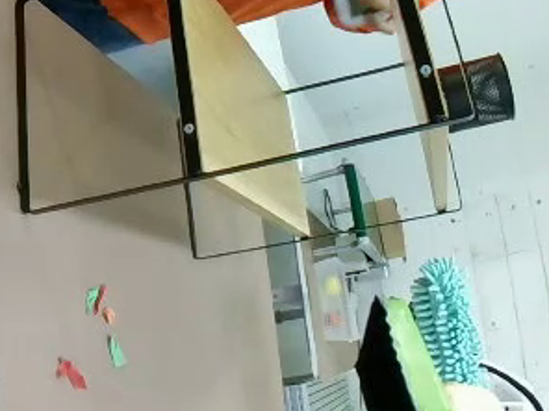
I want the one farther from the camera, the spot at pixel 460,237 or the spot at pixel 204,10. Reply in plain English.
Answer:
the spot at pixel 460,237
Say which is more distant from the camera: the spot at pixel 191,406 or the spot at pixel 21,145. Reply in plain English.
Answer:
I'd go with the spot at pixel 191,406.
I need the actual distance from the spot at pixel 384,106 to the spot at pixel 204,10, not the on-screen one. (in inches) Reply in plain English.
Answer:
It's about 143.6 in.
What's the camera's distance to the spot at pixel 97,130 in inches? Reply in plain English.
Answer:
Maybe 26.9 in.
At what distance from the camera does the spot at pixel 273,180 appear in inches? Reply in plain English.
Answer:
28.5 in, roughly.
